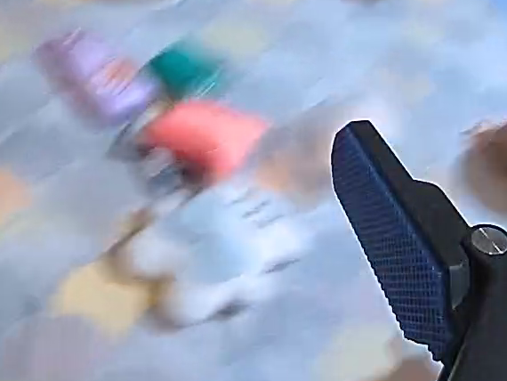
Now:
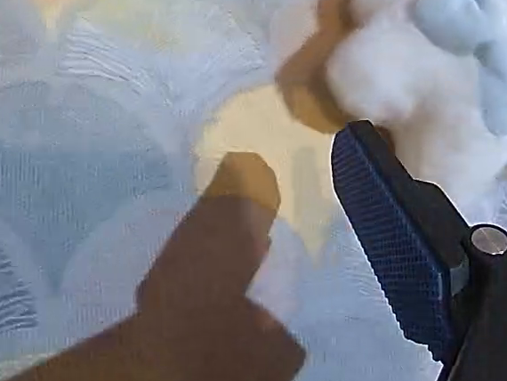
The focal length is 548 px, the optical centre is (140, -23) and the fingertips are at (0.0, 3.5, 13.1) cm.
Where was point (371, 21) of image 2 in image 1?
[149, 225]
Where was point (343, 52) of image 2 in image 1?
[128, 245]
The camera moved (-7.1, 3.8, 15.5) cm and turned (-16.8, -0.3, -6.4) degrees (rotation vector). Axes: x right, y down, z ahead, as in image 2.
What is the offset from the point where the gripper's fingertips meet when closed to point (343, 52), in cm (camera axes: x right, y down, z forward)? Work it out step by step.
Same point in image 1: (128, 245)
Lens distortion: too large to triangulate
Depth: about 13.7 cm
Right of the camera: about 5.4 cm
Down from the camera: about 2.0 cm
From the fingertips = (right, down, depth) - fingertips = (5.4, 2.0, 13.7) - (0.0, 3.5, 13.1) = (5.4, -1.5, 0.6) cm
Between the fingers? no
